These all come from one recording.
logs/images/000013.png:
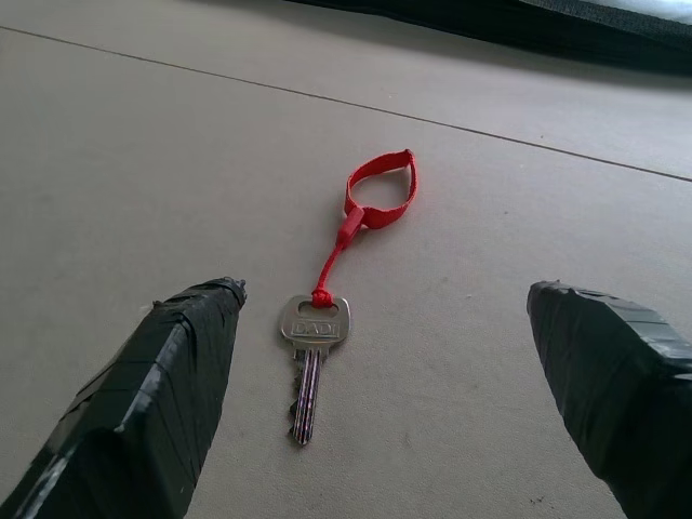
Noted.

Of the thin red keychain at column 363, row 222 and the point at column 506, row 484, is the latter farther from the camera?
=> no
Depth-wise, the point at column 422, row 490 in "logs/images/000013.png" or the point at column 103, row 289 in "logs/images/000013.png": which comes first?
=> the point at column 422, row 490 in "logs/images/000013.png"
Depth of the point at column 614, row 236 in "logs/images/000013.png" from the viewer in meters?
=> approximately 0.236 meters
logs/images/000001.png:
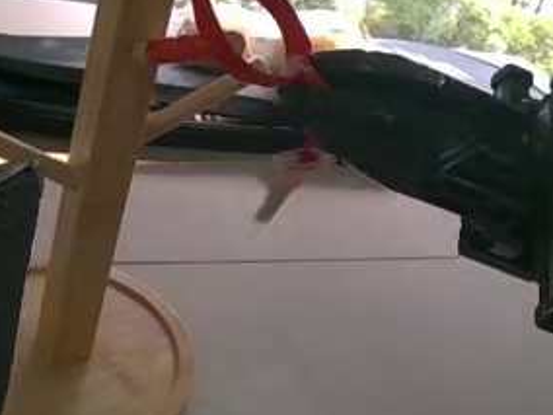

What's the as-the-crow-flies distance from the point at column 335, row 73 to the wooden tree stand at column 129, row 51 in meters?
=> approximately 0.065 meters
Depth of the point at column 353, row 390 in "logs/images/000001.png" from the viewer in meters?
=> approximately 0.360 meters
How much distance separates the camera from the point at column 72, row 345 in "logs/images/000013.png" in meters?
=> approximately 0.177 meters
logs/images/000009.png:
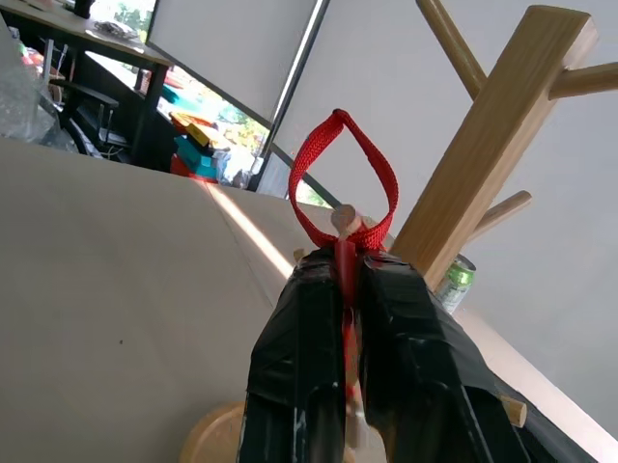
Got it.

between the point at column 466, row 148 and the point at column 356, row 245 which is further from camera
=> the point at column 466, row 148
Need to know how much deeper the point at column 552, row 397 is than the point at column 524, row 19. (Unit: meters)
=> approximately 0.460 meters
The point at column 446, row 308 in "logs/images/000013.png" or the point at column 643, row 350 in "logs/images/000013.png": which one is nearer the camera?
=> the point at column 643, row 350 in "logs/images/000013.png"
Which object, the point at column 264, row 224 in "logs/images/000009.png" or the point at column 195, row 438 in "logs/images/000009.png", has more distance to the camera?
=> the point at column 264, row 224 in "logs/images/000009.png"
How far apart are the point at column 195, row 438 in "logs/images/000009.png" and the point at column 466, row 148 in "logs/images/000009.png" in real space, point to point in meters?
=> approximately 0.220 meters
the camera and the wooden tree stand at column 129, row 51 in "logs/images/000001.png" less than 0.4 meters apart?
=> yes
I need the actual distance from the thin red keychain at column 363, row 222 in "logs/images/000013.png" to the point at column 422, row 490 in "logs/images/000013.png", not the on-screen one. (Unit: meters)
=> approximately 0.127 meters
